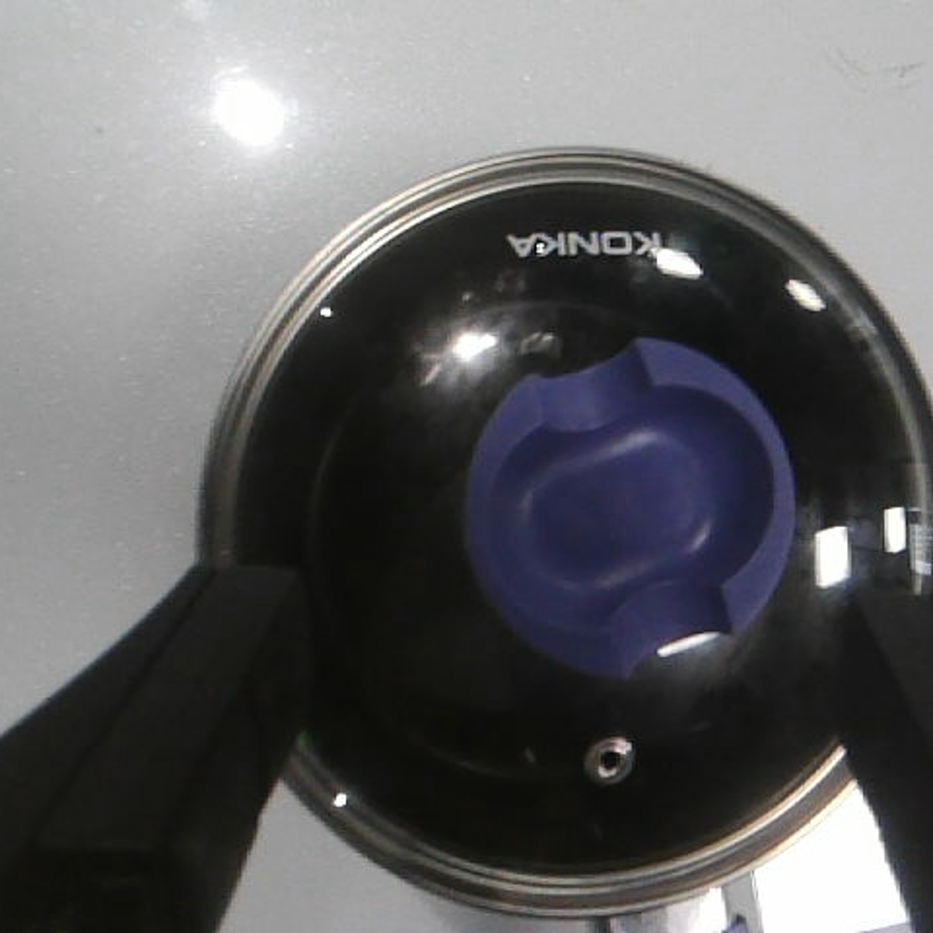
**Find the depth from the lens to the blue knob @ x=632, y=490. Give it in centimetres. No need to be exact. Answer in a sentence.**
Measured from the camera, the blue knob @ x=632, y=490 is 18 cm away.

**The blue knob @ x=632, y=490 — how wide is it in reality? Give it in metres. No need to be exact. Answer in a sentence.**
The span of the blue knob @ x=632, y=490 from edge to edge is 0.06 m.

